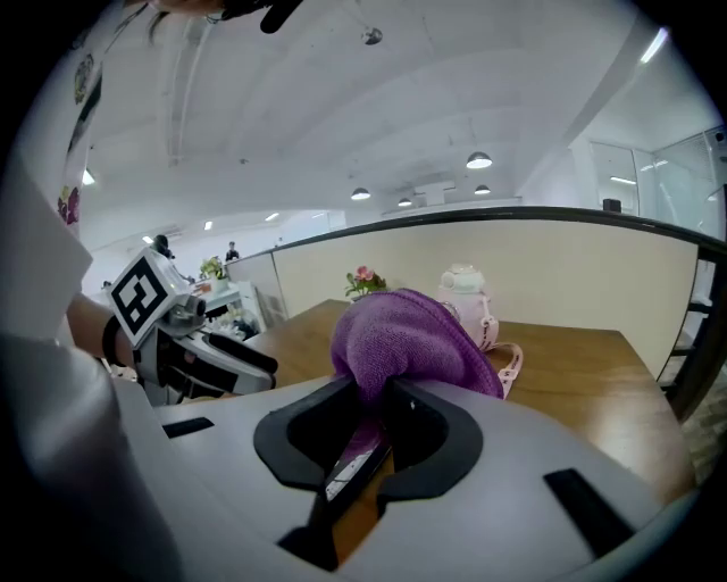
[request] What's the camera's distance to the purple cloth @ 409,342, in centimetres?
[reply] 9.6 cm
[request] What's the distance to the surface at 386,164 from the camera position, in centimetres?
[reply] 448.5 cm
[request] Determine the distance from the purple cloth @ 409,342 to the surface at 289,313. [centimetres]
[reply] 114.7 cm
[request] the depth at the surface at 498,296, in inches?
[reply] 14.7 in
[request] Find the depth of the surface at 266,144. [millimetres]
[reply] 2889 mm
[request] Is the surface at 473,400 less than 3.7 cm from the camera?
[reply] nope
